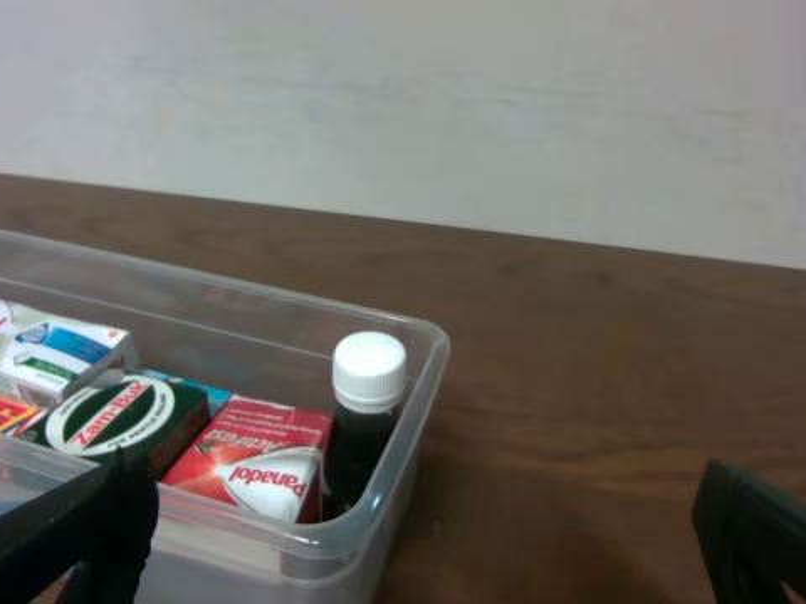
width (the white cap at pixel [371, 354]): 1.1 inches
